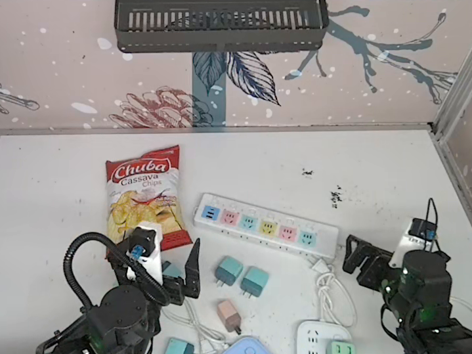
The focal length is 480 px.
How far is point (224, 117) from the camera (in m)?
1.258
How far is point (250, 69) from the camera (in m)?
1.155
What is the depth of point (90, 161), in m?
1.172
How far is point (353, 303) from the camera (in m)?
0.923
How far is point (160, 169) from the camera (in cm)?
108.4
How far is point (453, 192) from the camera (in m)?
1.105
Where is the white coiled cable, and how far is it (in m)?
(209, 340), 0.858 m
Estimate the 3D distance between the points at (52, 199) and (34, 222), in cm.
7.0
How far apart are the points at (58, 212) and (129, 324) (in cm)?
56.9
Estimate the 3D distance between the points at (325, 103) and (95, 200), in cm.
62.8
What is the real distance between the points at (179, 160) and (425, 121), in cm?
67.7
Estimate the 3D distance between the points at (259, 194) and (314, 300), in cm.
27.0
